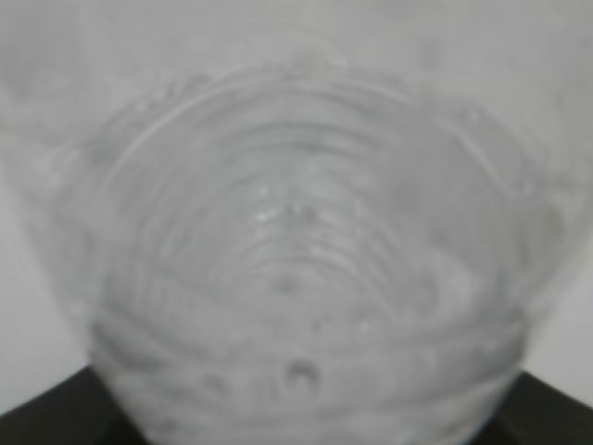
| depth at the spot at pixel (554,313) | 29.1 cm. |
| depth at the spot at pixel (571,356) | 26.5 cm. |
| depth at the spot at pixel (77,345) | 27.3 cm. |
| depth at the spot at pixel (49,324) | 28.5 cm. |
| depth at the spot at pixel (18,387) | 25.0 cm. |
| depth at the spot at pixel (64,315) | 29.1 cm. |
